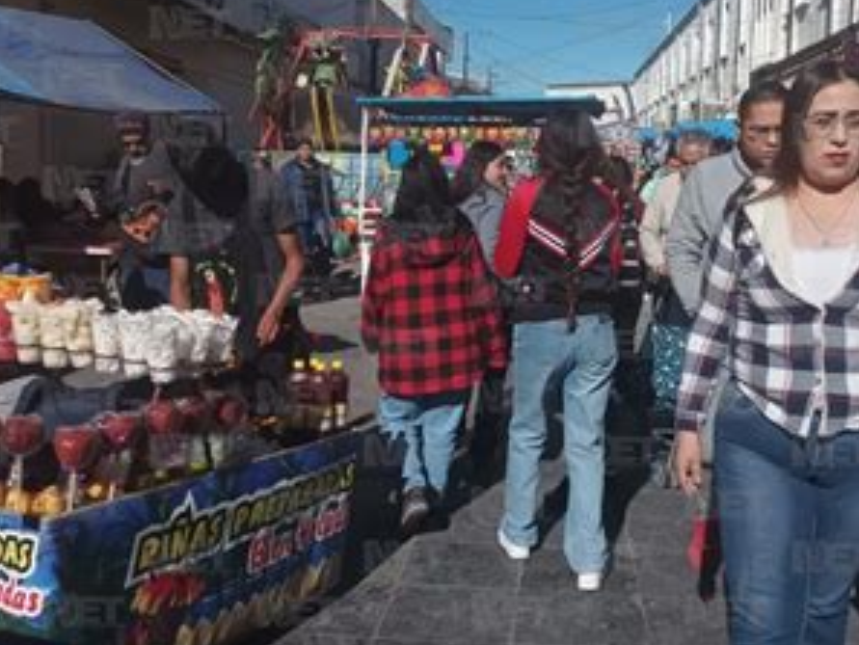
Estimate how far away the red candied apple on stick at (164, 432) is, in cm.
301.2
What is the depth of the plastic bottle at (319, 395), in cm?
380.0
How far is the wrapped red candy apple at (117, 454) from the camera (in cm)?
289.8
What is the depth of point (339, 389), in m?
3.879
